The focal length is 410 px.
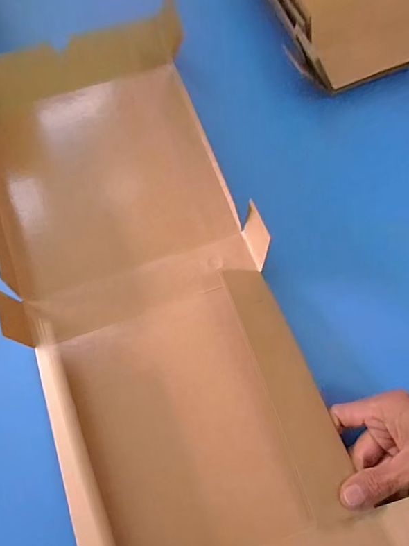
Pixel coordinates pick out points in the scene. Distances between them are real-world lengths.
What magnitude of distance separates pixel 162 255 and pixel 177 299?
0.162 ft

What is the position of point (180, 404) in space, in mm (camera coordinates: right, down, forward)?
(-20, 114, 330)

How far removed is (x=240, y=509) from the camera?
10.91 inches

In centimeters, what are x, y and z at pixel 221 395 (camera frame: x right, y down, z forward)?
(1.4, 10.7, 33.5)

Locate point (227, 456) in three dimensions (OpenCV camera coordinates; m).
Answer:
(0.019, 0.148, 0.304)

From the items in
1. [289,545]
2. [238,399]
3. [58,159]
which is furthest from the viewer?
[58,159]

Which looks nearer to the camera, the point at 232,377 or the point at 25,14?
the point at 232,377

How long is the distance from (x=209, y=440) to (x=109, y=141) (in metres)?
0.34

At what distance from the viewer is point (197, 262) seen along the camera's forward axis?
1.328 ft

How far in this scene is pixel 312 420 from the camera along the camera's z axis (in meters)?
0.31

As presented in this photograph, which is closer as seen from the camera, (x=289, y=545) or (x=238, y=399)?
(x=289, y=545)

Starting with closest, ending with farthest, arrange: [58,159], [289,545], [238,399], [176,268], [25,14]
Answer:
[289,545]
[238,399]
[176,268]
[58,159]
[25,14]

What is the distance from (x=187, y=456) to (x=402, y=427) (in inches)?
6.31

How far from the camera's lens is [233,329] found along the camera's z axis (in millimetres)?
366

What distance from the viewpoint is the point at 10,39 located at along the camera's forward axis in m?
0.58

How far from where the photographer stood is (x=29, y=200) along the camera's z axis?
42.7 cm

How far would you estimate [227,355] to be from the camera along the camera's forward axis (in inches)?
13.95

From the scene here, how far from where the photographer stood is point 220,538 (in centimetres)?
26.6

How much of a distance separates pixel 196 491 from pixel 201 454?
29mm

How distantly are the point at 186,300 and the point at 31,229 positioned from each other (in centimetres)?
16.6

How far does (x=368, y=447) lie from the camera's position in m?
0.30

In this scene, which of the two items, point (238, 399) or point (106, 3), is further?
point (106, 3)

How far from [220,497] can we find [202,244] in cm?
23.4
